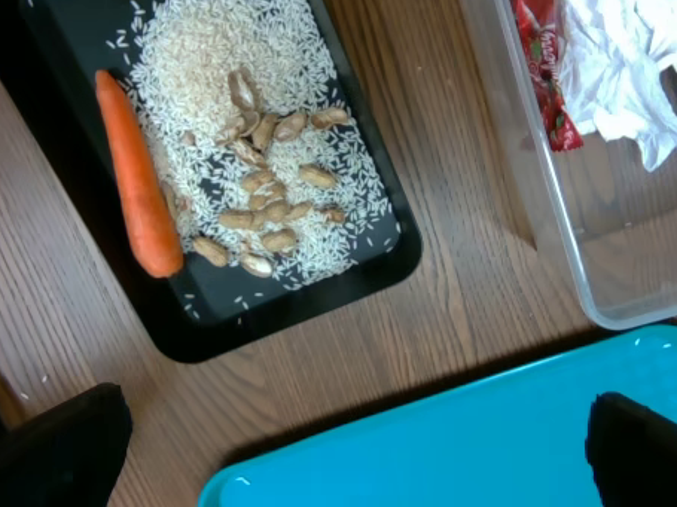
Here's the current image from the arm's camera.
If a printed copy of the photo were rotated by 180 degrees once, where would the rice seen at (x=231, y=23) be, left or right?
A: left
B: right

B

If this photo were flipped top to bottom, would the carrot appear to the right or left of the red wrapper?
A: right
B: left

B

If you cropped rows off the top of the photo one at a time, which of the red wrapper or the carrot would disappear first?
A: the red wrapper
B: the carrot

A

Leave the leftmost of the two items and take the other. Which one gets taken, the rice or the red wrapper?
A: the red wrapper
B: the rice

A

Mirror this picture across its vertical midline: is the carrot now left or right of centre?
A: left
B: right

B

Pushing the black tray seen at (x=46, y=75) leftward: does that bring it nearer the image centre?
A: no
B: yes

A

